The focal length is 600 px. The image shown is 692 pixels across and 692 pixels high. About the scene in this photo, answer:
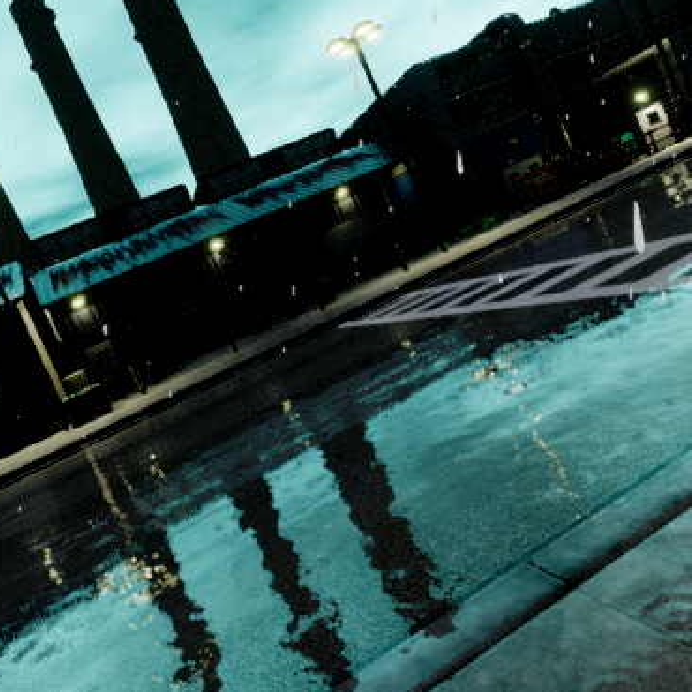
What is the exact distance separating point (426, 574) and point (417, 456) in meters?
2.02

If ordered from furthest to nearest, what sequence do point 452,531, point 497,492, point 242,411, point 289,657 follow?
point 242,411
point 497,492
point 452,531
point 289,657

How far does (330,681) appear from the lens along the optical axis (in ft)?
10.6

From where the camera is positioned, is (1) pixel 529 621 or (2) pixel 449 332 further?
(2) pixel 449 332

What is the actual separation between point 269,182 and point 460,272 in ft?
75.7

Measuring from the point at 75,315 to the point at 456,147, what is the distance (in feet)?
80.8

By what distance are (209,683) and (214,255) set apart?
35531 millimetres

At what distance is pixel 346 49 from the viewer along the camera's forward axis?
25.2 m

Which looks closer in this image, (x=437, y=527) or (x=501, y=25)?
(x=437, y=527)

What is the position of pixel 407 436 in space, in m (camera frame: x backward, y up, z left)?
(-6.62, -0.95, -0.61)

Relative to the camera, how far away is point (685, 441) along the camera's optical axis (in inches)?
172

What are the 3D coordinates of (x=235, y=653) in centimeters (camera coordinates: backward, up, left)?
(-391, -197, 74)

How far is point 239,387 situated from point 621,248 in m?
9.03

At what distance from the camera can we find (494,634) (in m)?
2.79

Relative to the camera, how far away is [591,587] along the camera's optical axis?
289 cm

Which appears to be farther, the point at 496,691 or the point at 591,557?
the point at 591,557

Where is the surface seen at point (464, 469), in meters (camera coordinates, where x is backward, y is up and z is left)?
(-5.26, -1.03, -0.95)

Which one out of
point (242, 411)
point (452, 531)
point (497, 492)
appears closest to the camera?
point (452, 531)

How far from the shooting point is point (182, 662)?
4.03 meters

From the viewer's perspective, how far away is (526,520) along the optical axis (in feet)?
13.6

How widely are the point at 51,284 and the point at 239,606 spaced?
102 ft

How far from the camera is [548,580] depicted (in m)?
3.00

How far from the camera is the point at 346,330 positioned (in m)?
17.2
